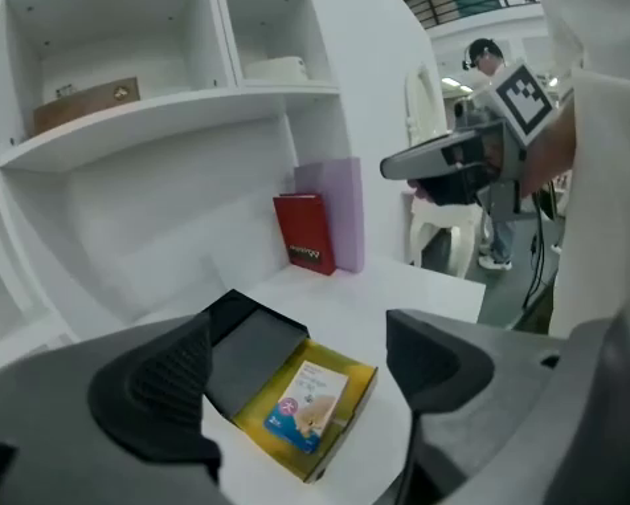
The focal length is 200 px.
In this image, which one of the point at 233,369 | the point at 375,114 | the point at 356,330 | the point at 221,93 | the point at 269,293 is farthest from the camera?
the point at 375,114

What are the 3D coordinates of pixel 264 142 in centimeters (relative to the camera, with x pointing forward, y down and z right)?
(57.8, -36.0, -16.8)

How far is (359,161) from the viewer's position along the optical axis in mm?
484

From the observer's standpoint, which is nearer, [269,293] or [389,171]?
[389,171]

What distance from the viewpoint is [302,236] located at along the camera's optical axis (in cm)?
60.1

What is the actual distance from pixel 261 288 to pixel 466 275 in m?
1.696

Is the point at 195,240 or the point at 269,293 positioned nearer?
the point at 195,240

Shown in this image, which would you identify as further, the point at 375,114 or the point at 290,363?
the point at 375,114

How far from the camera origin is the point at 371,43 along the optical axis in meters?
0.707

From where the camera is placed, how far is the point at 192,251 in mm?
524

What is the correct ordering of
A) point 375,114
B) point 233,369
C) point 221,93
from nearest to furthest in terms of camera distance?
1. point 221,93
2. point 233,369
3. point 375,114

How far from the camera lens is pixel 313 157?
0.606m

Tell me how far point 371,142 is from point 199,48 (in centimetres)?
82.7

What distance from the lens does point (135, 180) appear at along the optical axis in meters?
0.370

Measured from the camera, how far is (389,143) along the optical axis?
991 mm

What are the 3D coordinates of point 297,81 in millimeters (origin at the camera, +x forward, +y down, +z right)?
(331, -364, -35)

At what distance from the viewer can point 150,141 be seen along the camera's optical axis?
1.160 ft

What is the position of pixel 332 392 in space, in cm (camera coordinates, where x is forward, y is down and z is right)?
(30.0, 23.0, 3.1)

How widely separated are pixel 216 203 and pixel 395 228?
1071mm

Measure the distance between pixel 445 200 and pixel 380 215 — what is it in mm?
889

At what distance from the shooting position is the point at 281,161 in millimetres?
640

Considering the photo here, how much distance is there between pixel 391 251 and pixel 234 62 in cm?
125.6

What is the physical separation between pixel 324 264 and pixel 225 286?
0.327m
